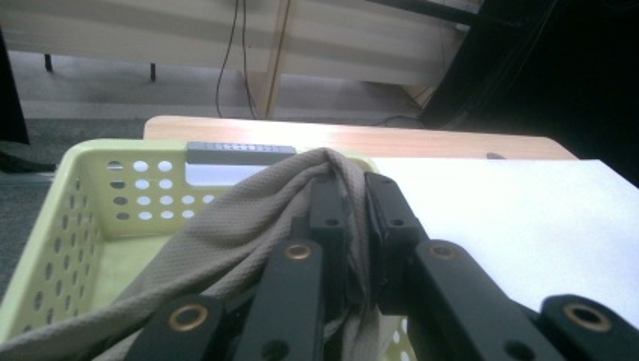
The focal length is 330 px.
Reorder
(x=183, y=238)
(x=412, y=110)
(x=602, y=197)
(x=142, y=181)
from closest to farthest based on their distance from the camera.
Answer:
(x=183, y=238) < (x=142, y=181) < (x=602, y=197) < (x=412, y=110)

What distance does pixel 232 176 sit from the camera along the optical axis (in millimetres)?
254

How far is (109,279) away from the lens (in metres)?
0.222

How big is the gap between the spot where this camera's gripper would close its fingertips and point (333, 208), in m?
0.028

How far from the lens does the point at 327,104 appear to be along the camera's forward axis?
187.8 cm

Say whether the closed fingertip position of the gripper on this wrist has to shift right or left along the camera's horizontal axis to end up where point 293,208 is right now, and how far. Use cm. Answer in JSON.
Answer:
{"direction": "left", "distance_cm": 1.9}

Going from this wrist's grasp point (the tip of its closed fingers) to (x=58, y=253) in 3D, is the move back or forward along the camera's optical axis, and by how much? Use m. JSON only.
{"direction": "forward", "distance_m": 0.048}

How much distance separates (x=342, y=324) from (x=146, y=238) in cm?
21.9

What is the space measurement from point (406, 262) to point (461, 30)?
1.940 meters

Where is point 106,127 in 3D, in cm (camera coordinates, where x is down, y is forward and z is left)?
(-20.5, 123.6, 81.2)

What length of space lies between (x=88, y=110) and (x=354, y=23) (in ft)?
3.819

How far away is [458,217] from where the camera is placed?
382mm

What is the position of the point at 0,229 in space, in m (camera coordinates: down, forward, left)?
(0.127, 0.849, 0.832)

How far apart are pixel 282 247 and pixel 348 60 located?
1.636 meters

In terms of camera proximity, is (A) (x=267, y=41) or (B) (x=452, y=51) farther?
(B) (x=452, y=51)

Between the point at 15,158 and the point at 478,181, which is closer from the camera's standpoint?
the point at 478,181

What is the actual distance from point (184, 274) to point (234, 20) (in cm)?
130.6

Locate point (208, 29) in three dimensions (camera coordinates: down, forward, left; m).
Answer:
(-0.562, 1.206, 0.412)

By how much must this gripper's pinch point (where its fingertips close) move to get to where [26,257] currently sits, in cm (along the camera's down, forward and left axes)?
(2.6, 2.6, 13.6)

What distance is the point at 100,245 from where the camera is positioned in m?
0.228

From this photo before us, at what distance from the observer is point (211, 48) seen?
1.261 m

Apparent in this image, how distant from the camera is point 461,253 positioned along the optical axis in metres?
0.069

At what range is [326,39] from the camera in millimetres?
1469

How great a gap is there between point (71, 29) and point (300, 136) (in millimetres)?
1088

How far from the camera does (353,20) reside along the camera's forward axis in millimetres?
1451

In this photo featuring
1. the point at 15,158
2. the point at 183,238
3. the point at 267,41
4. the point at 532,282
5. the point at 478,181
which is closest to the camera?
the point at 183,238
